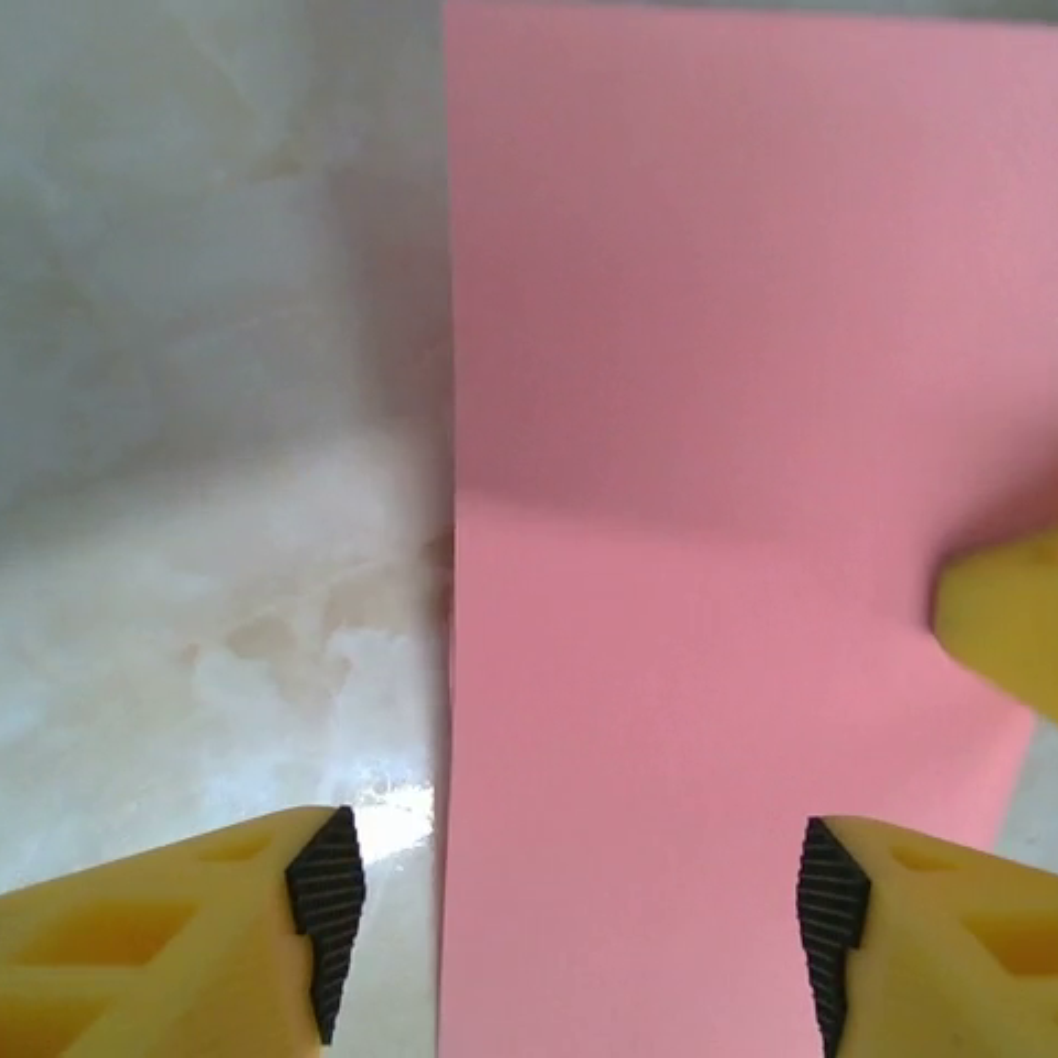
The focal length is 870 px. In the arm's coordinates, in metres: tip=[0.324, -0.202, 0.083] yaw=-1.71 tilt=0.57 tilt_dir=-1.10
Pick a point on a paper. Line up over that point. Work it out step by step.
Paper: pixel (805, 276)
Where the gripper would land: (394, 676)
Offset right in the image: about 0.042 m
Offset up in the image: about 0.066 m
Image right, in the arm's axes = (cos(yaw), sin(yaw)) = (cos(-1.71), sin(-1.71)) = (-0.139, -0.990)
Image up, in the arm's axes = (-sin(yaw), cos(yaw)) = (0.990, -0.139)
Move = offset right * image right + offset up * image up = 0.042 * (-0.139, -0.990) + 0.066 * (0.990, -0.139) = (0.060, -0.051) m
Goal = tip + move = (0.324, -0.202) + (0.060, -0.051) = (0.384, -0.253) m
Distance to move = sqrt(0.060^2 + (-0.051)^2) = 0.079 m
Lined up already (within 0.02 m)? 0.079 >= 0.02, so no
